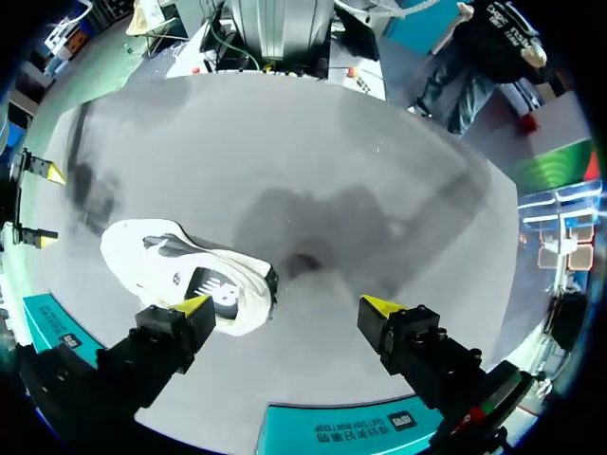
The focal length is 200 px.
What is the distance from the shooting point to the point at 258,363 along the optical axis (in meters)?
0.266

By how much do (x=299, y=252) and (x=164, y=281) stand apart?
0.181 meters

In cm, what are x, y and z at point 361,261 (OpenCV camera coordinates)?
(9.8, 5.1, 28.8)

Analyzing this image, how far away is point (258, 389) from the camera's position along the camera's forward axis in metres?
0.262

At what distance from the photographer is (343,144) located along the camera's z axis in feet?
0.971

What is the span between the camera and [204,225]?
272 mm

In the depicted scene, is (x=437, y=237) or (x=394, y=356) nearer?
(x=394, y=356)

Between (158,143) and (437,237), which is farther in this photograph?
(437,237)

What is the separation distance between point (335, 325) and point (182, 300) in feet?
0.722

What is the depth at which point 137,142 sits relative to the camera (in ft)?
0.871

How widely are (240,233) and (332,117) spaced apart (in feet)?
0.786

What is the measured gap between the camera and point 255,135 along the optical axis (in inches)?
11.22

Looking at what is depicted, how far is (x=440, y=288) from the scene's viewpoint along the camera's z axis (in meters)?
0.298

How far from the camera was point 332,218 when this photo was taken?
0.288 meters

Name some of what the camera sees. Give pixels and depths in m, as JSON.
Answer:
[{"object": "shoe", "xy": [171, 271], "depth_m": 0.182}]

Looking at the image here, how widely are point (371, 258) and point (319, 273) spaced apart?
0.084 m

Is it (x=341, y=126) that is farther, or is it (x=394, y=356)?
(x=341, y=126)

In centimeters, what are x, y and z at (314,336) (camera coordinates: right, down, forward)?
(2.8, 17.0, 27.6)
